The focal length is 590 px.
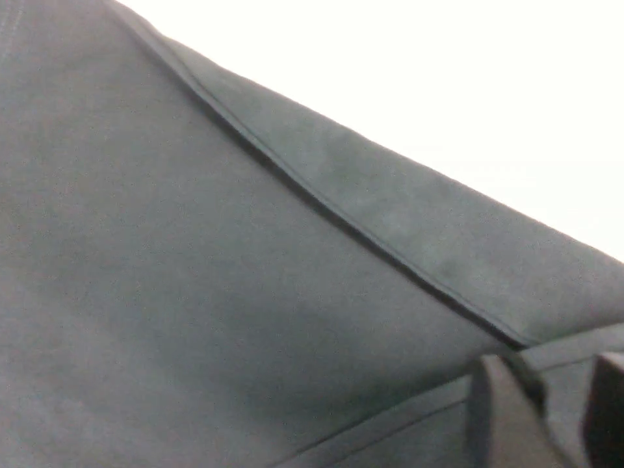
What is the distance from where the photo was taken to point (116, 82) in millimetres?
257

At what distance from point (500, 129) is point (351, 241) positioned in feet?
0.22

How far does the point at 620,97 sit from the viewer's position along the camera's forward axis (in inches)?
7.88

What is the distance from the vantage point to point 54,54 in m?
0.27

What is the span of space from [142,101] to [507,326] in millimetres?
171

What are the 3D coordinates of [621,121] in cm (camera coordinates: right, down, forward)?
(10.5, -3.8, 19.8)

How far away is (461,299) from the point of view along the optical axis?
0.20 metres

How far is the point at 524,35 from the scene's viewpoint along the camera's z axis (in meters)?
0.21

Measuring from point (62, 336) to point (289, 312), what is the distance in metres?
0.09

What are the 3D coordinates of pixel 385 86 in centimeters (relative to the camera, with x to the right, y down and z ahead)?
(2.8, -5.6, 22.4)

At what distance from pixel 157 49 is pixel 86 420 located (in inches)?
6.03

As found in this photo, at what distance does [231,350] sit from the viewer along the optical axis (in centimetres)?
21.7

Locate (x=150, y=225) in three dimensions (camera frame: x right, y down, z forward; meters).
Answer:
(-0.064, -0.003, 0.237)

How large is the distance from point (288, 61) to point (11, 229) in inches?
5.36

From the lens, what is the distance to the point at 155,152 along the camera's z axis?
0.24 m

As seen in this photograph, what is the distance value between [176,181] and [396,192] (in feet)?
0.29

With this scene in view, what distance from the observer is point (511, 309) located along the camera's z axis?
0.638 ft

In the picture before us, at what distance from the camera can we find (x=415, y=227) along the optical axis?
0.21m

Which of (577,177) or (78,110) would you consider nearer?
(577,177)
